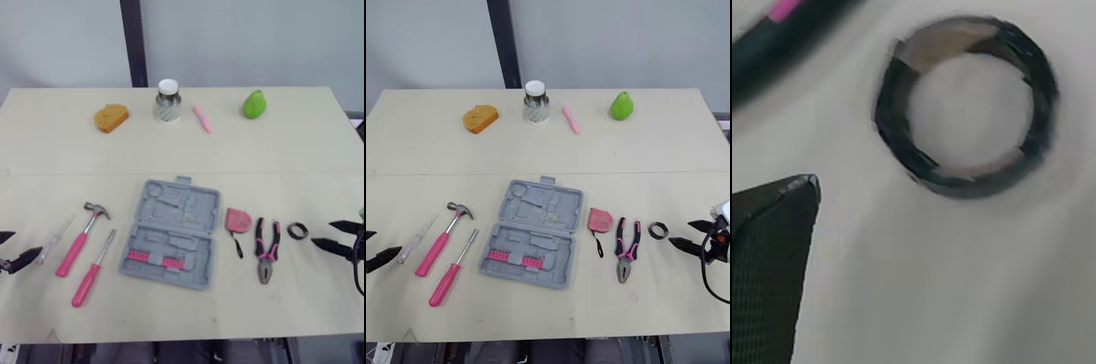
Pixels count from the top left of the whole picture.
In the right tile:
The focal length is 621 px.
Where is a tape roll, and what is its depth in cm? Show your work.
Position in the image: (889, 113)
Endpoints: (879, 93), (1054, 120)
Apparent size = sqrt((1054 - 879)^2 + (120 - 93)^2) = 177 px
Actual size ≈ 4.2 cm
Distance = focal length * actual size / apparent size = 621 * 4.2 / 177 = 14.7 cm
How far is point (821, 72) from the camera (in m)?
0.167
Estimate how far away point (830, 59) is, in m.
0.167
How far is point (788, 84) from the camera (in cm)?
16.6
